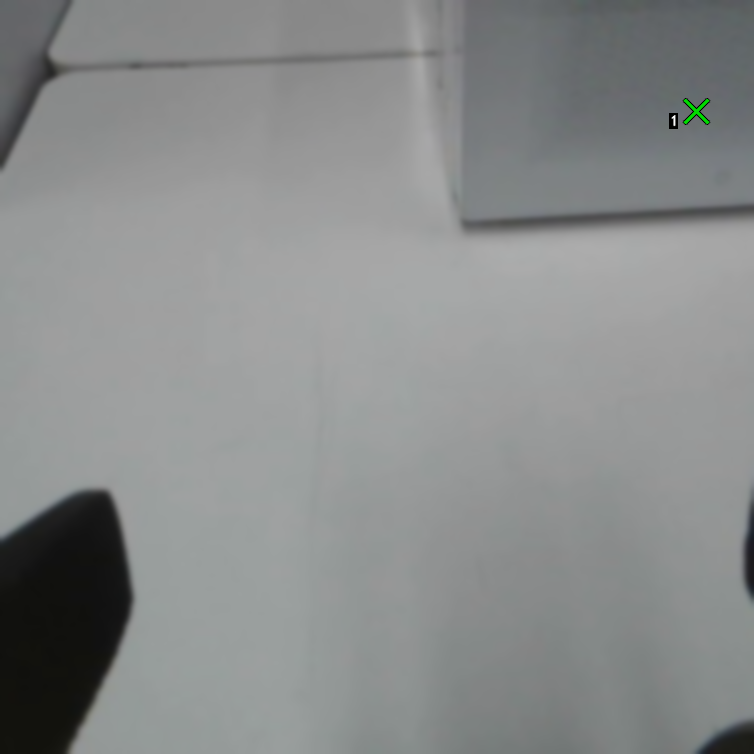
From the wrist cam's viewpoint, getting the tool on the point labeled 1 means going up.
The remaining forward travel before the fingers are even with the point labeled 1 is 402mm.
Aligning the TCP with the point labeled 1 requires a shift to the right.
